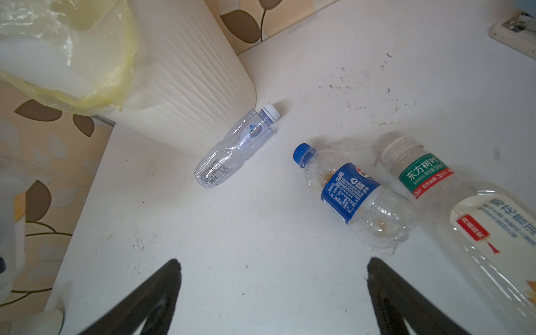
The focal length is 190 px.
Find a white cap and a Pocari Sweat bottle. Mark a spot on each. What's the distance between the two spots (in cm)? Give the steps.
White cap: pixel (404, 143), depth ≈ 20.9 cm
Pocari Sweat bottle: pixel (252, 131), depth ≈ 31.9 cm
Gap in the image plane ≈ 18.4 cm
Depth gap = 31.9 − 20.9 = 11.0 cm
Distance = √(gap in the image plane² + depth gap²) = √(18.4² + 11.0²) = 21.4 cm
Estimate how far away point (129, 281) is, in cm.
38.1
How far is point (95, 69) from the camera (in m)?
0.191
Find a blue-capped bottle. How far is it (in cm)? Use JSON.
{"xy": [377, 212], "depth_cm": 18.5}
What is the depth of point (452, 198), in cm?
16.8
